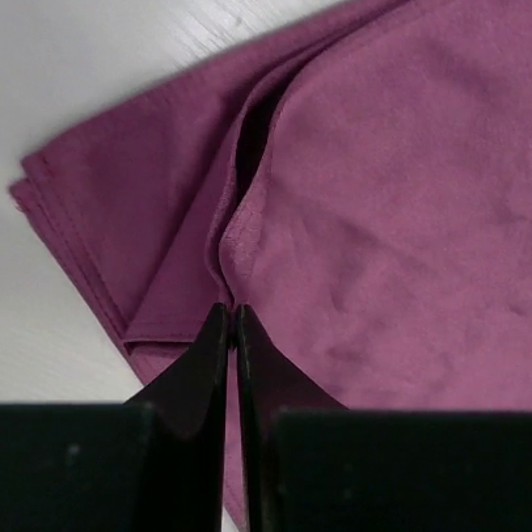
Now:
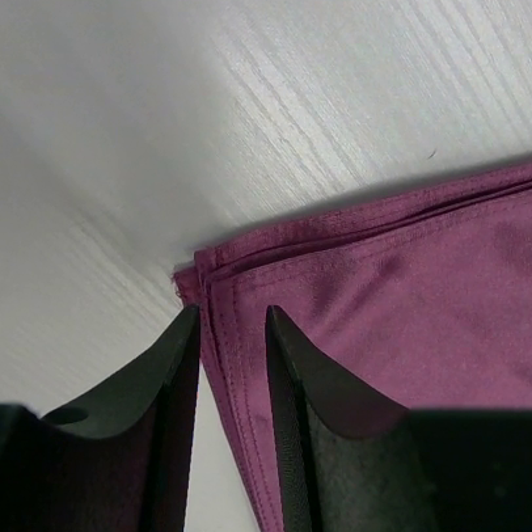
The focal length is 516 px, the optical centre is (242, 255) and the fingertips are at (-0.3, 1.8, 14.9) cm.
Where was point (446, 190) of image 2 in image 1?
[248, 56]
